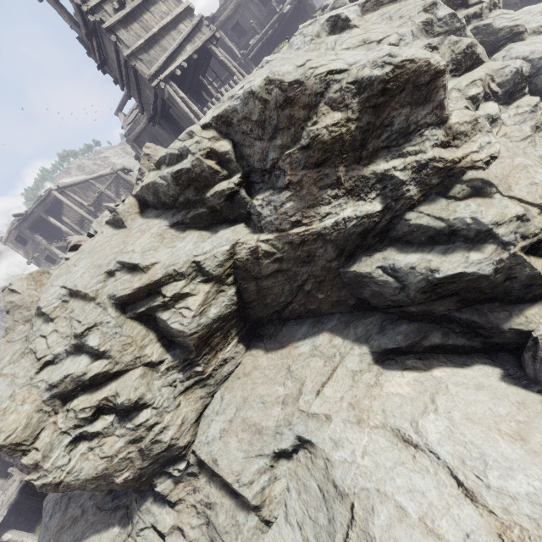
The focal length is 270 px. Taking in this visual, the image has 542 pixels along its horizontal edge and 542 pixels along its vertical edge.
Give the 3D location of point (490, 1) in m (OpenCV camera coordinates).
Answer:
(5.29, -6.50, 6.53)

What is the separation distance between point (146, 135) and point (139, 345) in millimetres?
20732

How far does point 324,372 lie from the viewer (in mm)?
4961

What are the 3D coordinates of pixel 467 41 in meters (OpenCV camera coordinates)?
(3.77, -4.40, 5.19)

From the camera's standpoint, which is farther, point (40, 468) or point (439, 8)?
point (439, 8)

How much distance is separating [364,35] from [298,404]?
280 inches

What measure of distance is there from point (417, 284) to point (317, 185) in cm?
220

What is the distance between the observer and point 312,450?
442 cm

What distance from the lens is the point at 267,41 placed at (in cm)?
1803

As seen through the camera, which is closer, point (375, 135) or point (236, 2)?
point (375, 135)

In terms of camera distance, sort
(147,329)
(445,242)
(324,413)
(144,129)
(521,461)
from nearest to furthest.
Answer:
1. (521,461)
2. (445,242)
3. (324,413)
4. (147,329)
5. (144,129)

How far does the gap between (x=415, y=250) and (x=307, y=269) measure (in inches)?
70.4

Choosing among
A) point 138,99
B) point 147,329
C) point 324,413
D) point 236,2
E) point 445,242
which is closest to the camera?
point 445,242

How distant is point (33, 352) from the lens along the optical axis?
5.07 meters

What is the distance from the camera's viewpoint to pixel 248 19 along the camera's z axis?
58.4 feet

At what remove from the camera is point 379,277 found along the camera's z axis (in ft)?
14.8

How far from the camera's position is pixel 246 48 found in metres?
16.4

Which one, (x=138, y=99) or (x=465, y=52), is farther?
(x=138, y=99)

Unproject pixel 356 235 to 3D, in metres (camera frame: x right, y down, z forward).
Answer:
(1.46, -0.60, 4.59)

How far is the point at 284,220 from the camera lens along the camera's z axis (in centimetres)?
461

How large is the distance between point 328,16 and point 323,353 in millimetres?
7122

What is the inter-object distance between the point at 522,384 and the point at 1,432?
8.03m

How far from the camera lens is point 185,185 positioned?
516 centimetres
